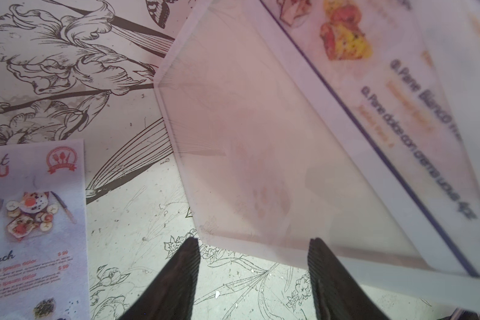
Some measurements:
Input: How far left or right of the fingertips is the pale Special Menu near (30, 277), in cm? Roughly is fine.
Output: Close to 17 cm left.
Input: To aim straight at the pale Special Menu near (30, 277), how far up or down in the gripper's frame should the gripper travel, in cm? Roughly is fine.
Output: Target offset 8 cm down.
Input: how far forward must the claw go to be level with the pale Special Menu near (30, 277)
[cm] Roughly is fine.
Output: 3 cm or so.
